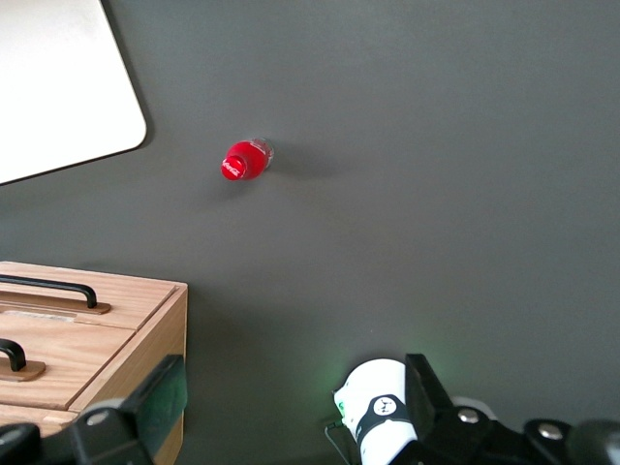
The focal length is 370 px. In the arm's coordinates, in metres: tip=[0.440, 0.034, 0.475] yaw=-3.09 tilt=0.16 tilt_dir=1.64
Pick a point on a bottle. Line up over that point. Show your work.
Bottle: pixel (248, 157)
Spot straight below the gripper: (308, 183)
Offset right in the picture ≈ -0.073 m
Offset up in the picture ≈ 0.055 m
Picture right, in the arm's axes = (cos(yaw), sin(yaw)) = (cos(-3.09), sin(-3.09)) = (-0.999, -0.052)
Picture up, in the arm's axes = (-sin(yaw), cos(yaw)) = (0.052, -0.999)
Move = offset right · picture right + offset up · picture up = -0.073 · (-0.999, -0.052) + 0.055 · (0.052, -0.999) = (0.076, -0.051) m
New position = tip + move = (0.440, 0.034) + (0.076, -0.051) = (0.516, -0.017) m
Length of the move = √(0.076² + (-0.051)²) = 0.092 m
Lined up to begin with (within 0.02 m)? 0.092 ≥ 0.02, so no
